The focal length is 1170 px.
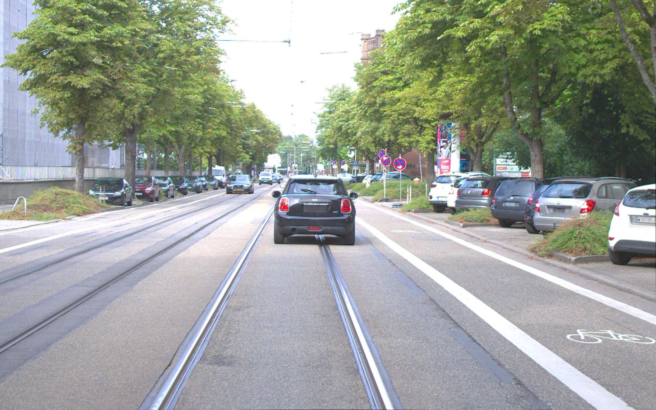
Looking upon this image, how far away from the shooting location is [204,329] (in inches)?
441

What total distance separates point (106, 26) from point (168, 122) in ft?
87.2

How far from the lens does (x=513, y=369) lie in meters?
9.28

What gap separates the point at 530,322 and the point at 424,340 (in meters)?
1.81

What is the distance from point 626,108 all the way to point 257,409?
36.8 metres

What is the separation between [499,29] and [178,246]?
2224 centimetres

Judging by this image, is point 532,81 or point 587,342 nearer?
point 587,342

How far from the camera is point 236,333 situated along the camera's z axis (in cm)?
1088

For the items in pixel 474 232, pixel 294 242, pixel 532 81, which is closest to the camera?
pixel 294 242

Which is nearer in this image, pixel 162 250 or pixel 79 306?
pixel 79 306

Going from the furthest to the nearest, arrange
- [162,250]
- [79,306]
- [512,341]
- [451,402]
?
1. [162,250]
2. [79,306]
3. [512,341]
4. [451,402]

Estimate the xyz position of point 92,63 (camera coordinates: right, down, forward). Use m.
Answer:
(-9.68, -5.66, 48.56)

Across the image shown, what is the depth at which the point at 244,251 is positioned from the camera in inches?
842

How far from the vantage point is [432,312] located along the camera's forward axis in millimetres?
12775

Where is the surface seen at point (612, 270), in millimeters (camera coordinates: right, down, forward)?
(4504, 1081, 18423)

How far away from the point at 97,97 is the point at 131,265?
101 ft

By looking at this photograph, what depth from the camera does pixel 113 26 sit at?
47.5m

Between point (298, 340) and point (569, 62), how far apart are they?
1257 inches

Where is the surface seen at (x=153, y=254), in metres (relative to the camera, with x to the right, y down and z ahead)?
(-2.98, 0.92, 20.34)

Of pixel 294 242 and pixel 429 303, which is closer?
pixel 429 303

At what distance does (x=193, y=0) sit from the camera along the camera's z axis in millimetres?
59724

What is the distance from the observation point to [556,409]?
7720 millimetres

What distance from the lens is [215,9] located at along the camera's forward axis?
6074cm
